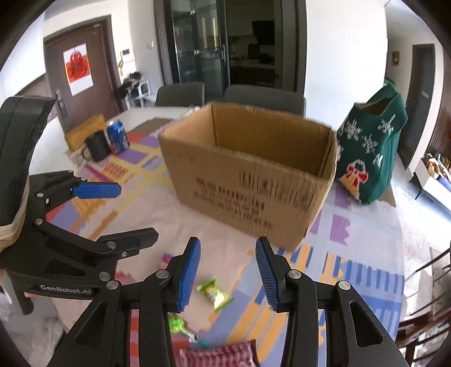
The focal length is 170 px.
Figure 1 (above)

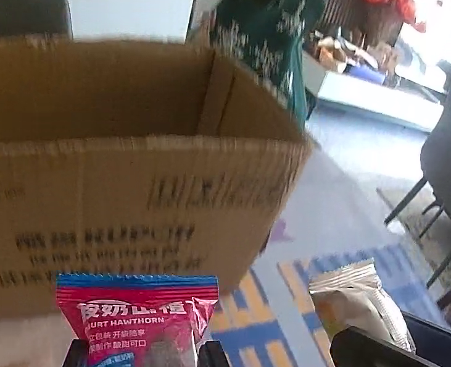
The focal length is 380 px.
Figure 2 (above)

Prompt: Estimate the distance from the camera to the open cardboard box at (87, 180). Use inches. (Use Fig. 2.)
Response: 6.5

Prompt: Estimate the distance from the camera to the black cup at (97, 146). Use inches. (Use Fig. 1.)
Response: 17.9

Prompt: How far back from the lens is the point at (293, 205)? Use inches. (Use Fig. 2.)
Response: 16.4

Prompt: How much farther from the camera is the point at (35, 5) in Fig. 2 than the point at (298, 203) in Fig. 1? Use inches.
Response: 15.6

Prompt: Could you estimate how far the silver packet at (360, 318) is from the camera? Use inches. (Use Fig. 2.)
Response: 5.6

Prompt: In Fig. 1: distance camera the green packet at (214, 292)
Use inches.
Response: 7.8

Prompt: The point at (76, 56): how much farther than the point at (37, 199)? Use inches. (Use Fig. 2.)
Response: 3.8

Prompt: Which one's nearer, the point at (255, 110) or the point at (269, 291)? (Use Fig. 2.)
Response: point at (255, 110)

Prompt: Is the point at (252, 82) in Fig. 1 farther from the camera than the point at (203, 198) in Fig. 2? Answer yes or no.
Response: Yes.

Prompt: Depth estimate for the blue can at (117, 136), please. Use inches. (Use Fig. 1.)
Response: 18.0

